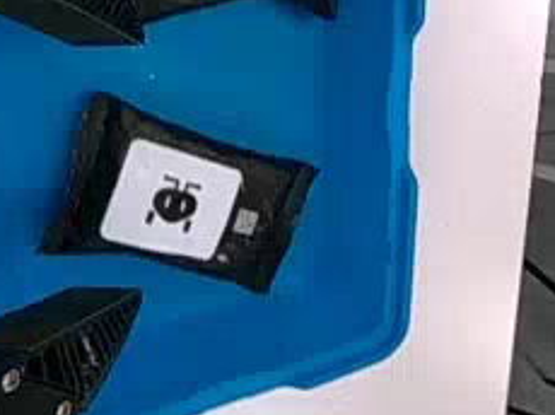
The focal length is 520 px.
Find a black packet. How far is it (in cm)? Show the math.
Position in the image: (182, 199)
Endpoints: (74, 173), (288, 242)
Size in the image = √((288 - 74)² + (242 - 173)²) = 225 px
True size ≈ 13.5 cm
Distance from the camera = focal length · true size / size in the image = 520 · 13.5 / 225 = 31.2 cm
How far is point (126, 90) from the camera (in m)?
0.289
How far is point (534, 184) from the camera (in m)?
1.638
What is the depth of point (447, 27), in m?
0.385
